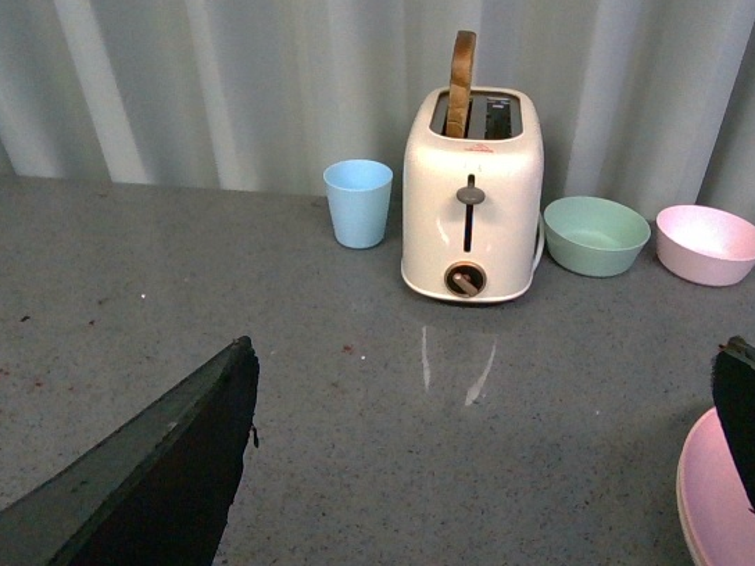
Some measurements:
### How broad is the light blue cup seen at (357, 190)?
66 mm.

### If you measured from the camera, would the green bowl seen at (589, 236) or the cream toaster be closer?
The cream toaster.

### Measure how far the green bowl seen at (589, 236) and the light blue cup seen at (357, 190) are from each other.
290 mm.

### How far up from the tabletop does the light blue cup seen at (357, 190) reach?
84 mm.

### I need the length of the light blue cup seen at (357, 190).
105 mm.

